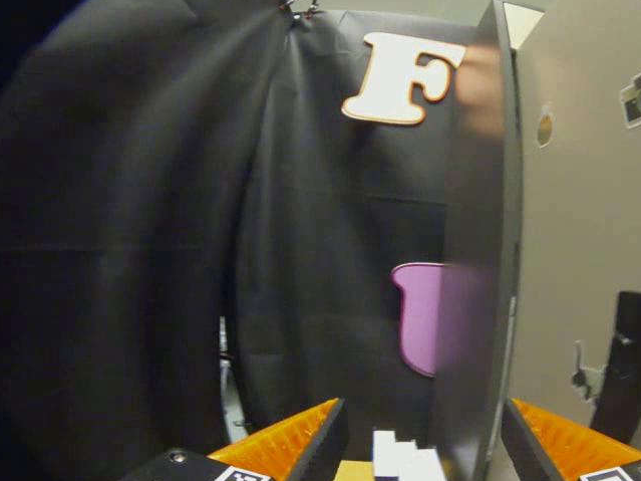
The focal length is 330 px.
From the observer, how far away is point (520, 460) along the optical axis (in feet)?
0.248

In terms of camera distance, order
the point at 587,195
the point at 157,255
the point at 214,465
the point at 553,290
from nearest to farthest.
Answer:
the point at 214,465 → the point at 587,195 → the point at 553,290 → the point at 157,255

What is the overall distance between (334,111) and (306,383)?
0.636m

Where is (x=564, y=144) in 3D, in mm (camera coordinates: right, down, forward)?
(180, -93, 187)

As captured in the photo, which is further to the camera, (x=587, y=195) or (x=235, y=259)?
(x=235, y=259)

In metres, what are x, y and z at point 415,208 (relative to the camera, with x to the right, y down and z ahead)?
(0.182, -0.073, 0.601)

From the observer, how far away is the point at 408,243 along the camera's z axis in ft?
1.990

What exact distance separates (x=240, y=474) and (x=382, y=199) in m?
0.590

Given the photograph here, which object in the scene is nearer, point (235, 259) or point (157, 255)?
point (157, 255)

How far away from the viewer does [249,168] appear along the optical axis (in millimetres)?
602

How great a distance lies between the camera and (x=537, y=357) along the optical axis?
20.5cm

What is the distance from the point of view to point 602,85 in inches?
4.99

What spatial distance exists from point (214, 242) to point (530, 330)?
0.480 m

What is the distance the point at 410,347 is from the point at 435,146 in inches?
18.58

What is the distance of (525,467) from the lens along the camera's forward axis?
0.225ft

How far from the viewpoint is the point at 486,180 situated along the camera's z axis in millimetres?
335

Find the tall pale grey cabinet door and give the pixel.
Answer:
(629, 240)

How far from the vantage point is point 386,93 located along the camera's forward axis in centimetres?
59.8
